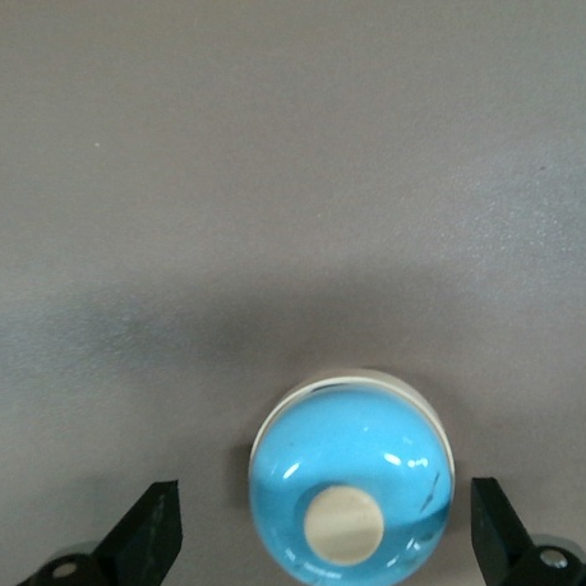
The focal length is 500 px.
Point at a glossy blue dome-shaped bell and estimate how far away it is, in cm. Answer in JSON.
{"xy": [353, 465], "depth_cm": 12.8}
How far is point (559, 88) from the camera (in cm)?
15.1
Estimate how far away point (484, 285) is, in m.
0.16
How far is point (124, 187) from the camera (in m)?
0.16
